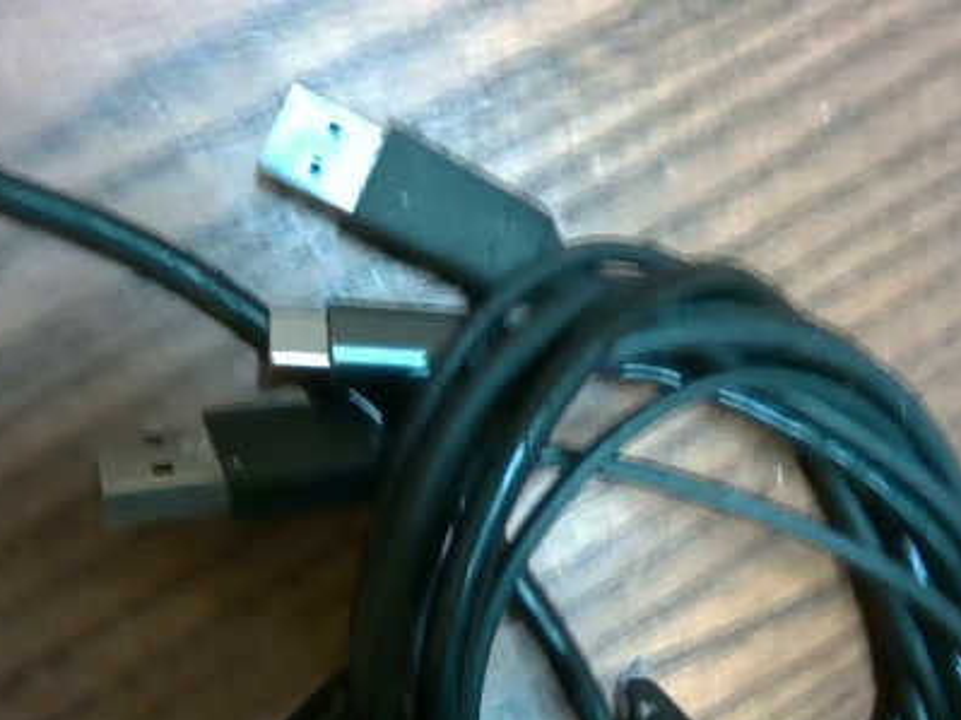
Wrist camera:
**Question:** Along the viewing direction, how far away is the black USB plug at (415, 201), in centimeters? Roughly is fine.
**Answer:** I'd say 11 centimeters.

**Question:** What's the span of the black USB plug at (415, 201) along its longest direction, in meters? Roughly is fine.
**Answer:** 0.04 meters end to end.

